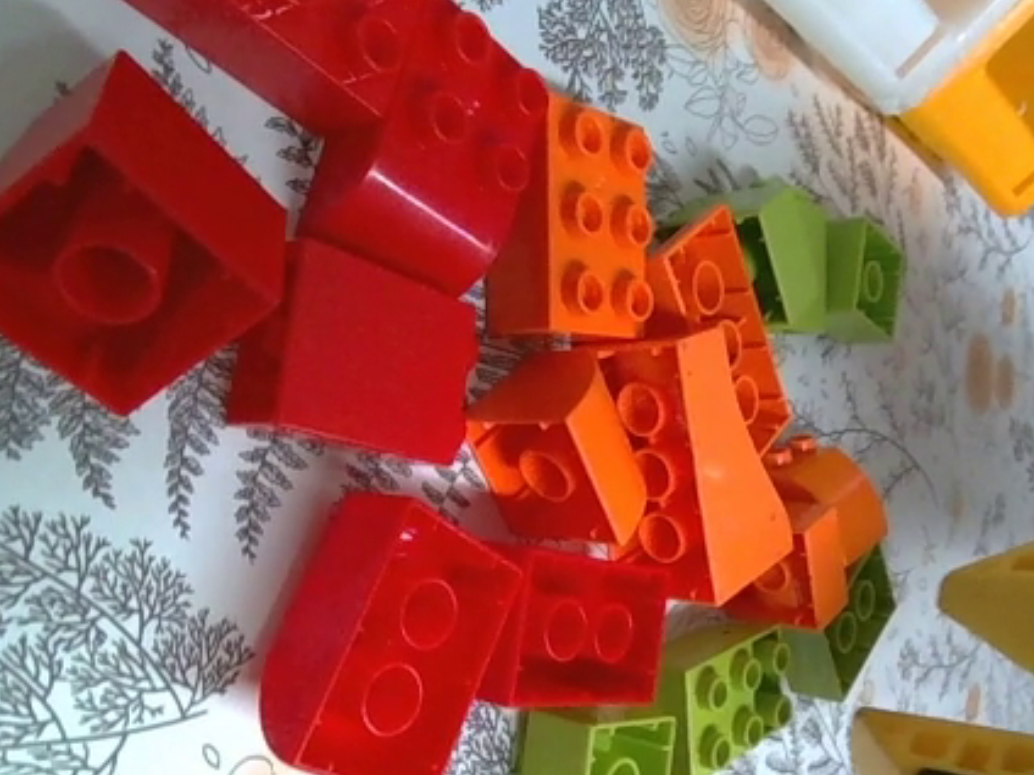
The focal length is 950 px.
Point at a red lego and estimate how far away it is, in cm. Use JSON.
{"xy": [118, 247], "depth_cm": 12.5}
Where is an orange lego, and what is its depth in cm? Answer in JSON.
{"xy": [564, 276], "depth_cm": 19.6}
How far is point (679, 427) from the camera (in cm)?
21.8
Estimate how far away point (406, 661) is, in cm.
16.6
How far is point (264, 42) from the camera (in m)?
0.146
